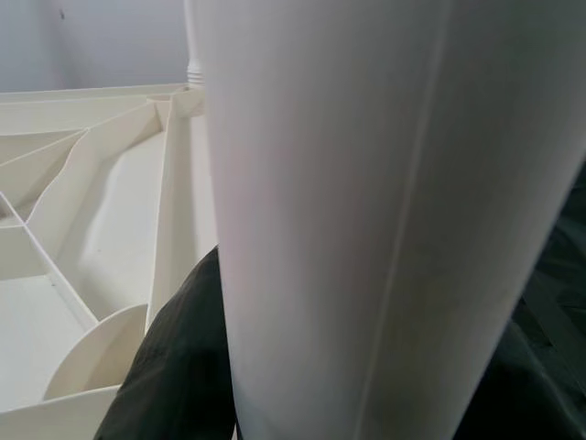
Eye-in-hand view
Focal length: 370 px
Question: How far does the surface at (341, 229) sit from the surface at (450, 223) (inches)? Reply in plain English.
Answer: The surface at (450, 223) and the surface at (341, 229) are 0.5in apart.

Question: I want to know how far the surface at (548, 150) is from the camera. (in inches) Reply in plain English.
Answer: The distance between the lens and the surface at (548, 150) is 1.8in.

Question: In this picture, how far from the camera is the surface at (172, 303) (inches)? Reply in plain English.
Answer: The depth of the surface at (172, 303) is 2.6in.

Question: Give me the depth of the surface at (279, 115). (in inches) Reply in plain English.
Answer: Measured from the camera, the surface at (279, 115) is 1.8in away.

